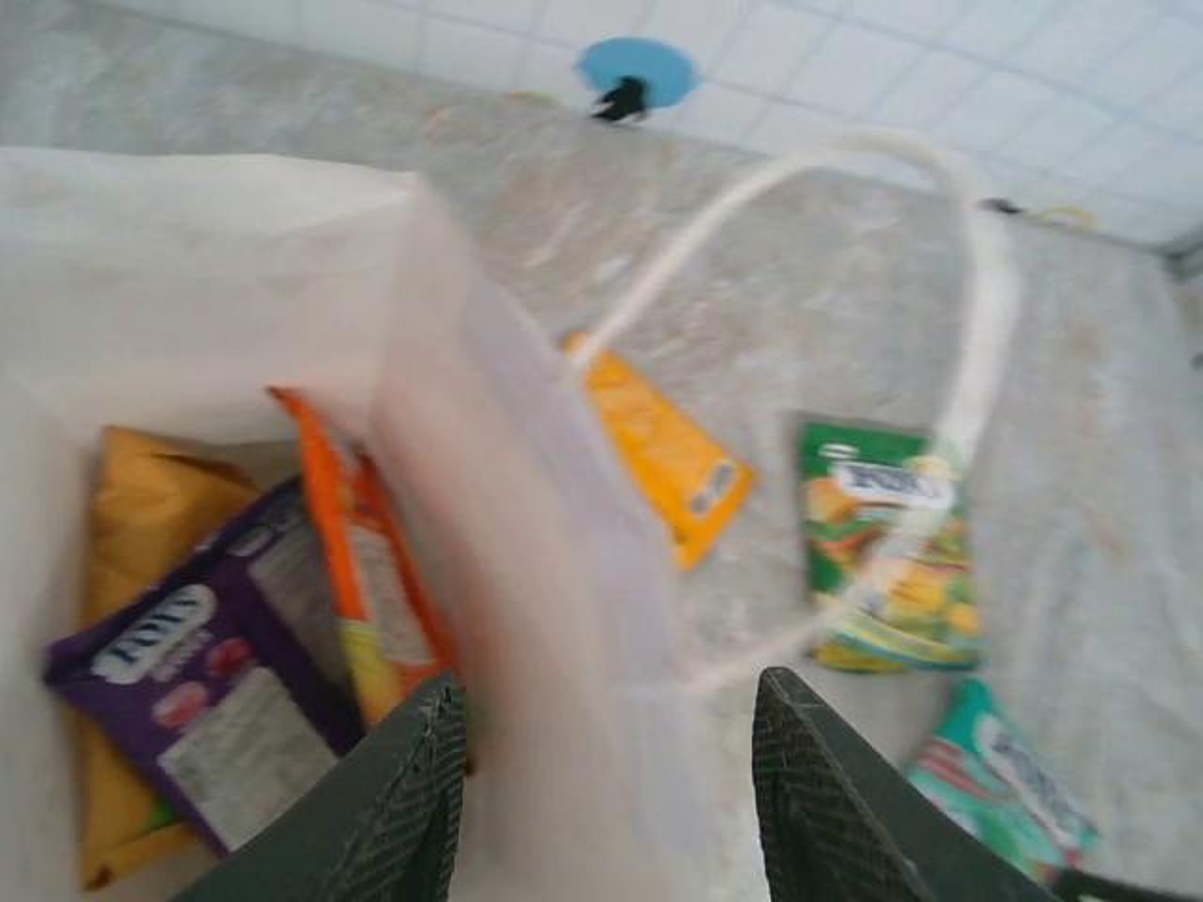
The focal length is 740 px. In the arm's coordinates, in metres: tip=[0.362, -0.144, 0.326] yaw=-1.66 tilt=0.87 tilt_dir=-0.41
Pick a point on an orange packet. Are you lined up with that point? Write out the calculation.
Orange packet: at (395, 637)
Where the gripper would land, going straight down: (390, 709)
Error right in the picture ≈ -0.011 m
Error up in the picture ≈ 0.025 m
Picture right, in the arm's axes = (cos(yaw), sin(yaw)) = (cos(-1.66), sin(-1.66)) = (-0.089, -0.996)
Picture up, in the arm's axes = (-sin(yaw), cos(yaw)) = (0.996, -0.089)
Move = error right · picture right + error up · picture up = -0.011 · (-0.089, -0.996) + 0.025 · (0.996, -0.089) = (0.026, 0.009) m
Target = tip + move = (0.362, -0.144) + (0.026, 0.009) = (0.388, -0.135) m
Distance to move = √(0.026² + 0.009²) = 0.028 m
Lined up (within 0.02 m)? 0.028 ≥ 0.02, so no
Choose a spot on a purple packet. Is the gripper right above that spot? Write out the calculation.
Purple packet: at (198, 677)
Where the gripper would land, going straight down: (390, 709)
Error right in the picture ≈ -0.076 m
Error up in the picture ≈ 0.010 m
Picture right, in the arm's axes = (cos(yaw), sin(yaw)) = (cos(-1.66), sin(-1.66)) = (-0.089, -0.996)
Picture up, in the arm's axes = (-sin(yaw), cos(yaw)) = (0.996, -0.089)
Move = error right · picture right + error up · picture up = -0.076 · (-0.089, -0.996) + 0.010 · (0.996, -0.089) = (0.017, 0.075) m
Target = tip + move = (0.362, -0.144) + (0.017, 0.075) = (0.379, -0.069) m
Distance to move = √(0.017² + 0.075²) = 0.077 m
Lined up (within 0.02 m)? 0.077 ≥ 0.02, so no
